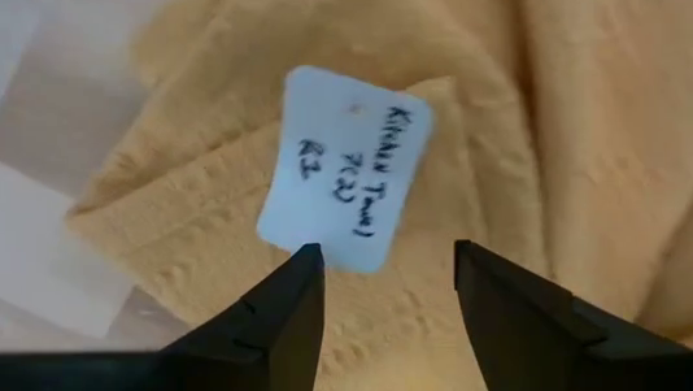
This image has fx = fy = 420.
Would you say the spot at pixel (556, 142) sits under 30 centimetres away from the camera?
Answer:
Yes.
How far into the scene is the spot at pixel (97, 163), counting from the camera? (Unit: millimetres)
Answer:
About 113 millimetres.
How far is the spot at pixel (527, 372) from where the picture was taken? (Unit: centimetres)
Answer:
About 7.2 centimetres.
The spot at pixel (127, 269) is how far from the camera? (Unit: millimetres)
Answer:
About 117 millimetres.
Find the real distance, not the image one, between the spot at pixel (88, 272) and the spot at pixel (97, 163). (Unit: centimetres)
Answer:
About 3.2 centimetres.
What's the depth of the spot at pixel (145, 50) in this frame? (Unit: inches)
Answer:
About 4.2 inches.
